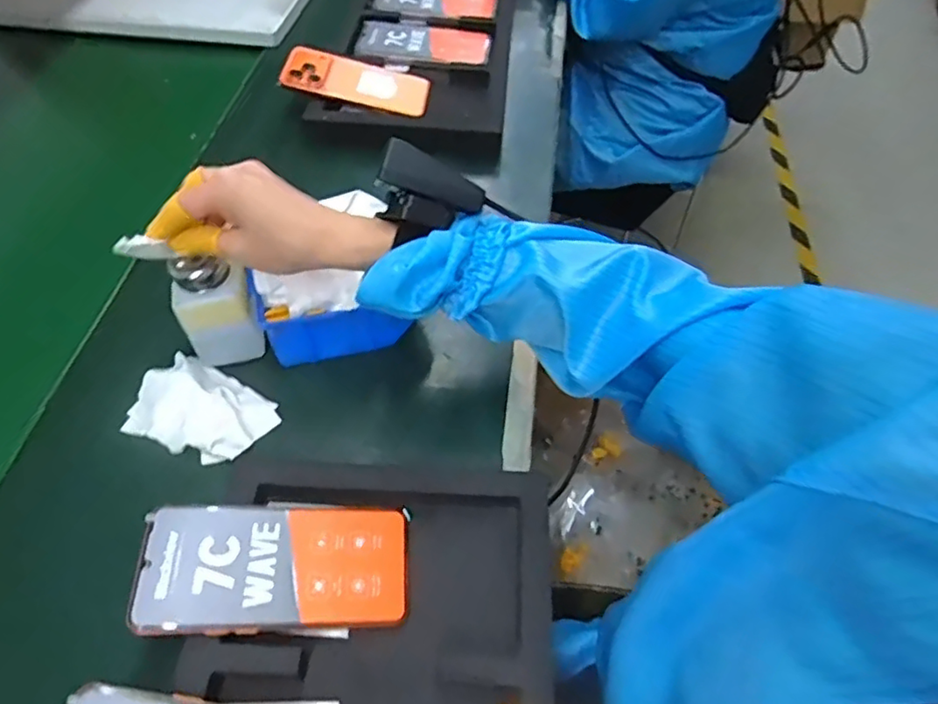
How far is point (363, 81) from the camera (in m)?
0.697
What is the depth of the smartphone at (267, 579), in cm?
38.7
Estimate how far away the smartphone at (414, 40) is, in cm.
77.3
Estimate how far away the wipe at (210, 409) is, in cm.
47.0
